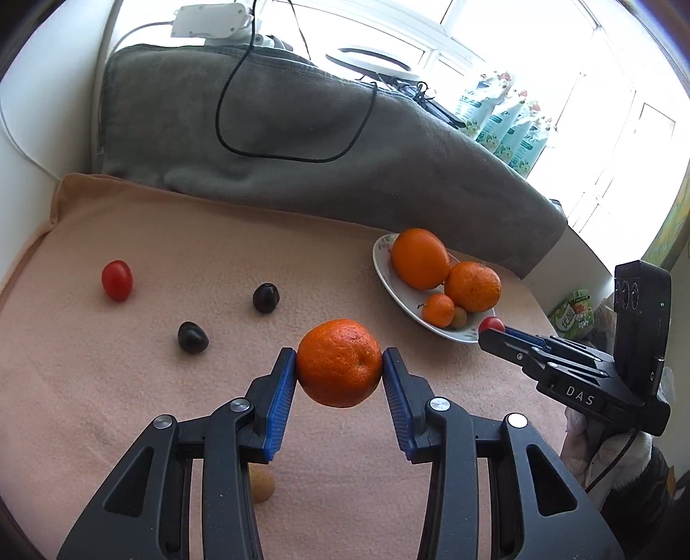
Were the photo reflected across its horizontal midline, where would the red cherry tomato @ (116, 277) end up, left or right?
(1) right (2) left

(2)

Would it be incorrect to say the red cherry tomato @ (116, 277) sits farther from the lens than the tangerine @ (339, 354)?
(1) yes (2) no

(2)

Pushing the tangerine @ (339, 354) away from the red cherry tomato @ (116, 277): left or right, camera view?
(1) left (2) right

(2)

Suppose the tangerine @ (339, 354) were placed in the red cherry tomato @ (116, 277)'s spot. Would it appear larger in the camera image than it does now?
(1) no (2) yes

(1)

